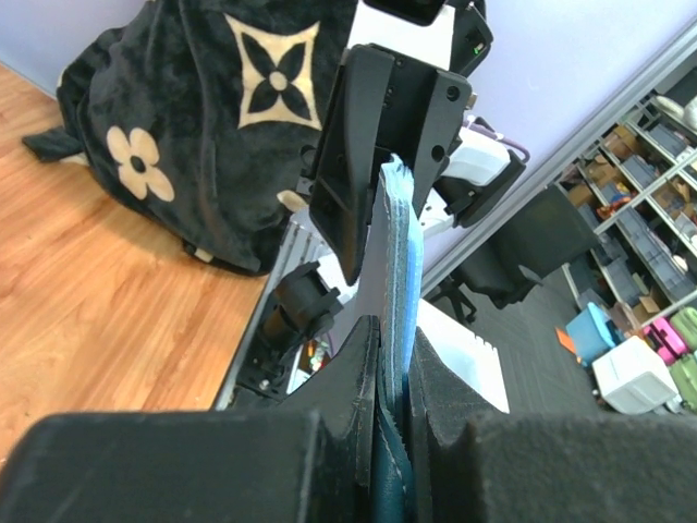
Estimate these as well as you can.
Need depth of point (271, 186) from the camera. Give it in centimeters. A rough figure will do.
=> Looks like 69 centimeters.
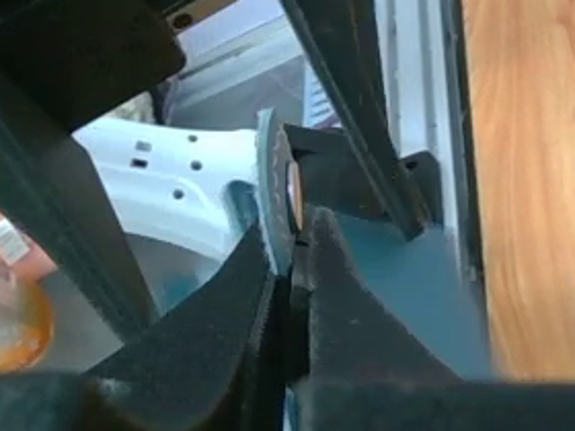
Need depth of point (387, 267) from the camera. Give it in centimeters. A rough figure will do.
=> Looks like 20 centimeters.
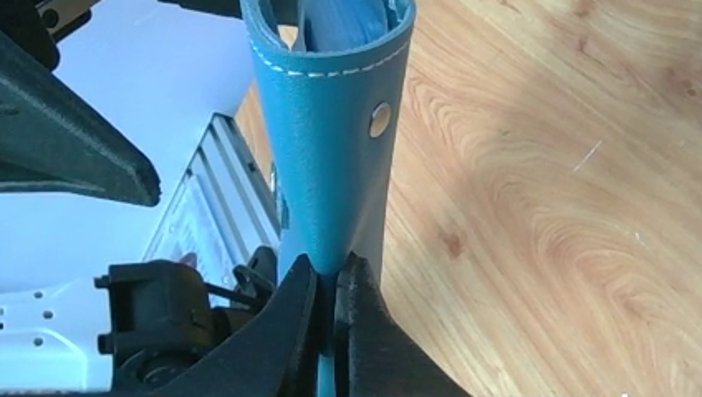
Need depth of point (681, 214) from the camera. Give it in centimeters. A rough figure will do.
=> Looks like 33 centimeters.
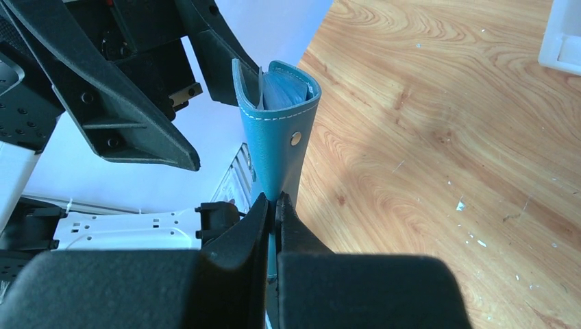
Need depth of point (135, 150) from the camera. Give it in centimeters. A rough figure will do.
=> Looks like 18 centimeters.
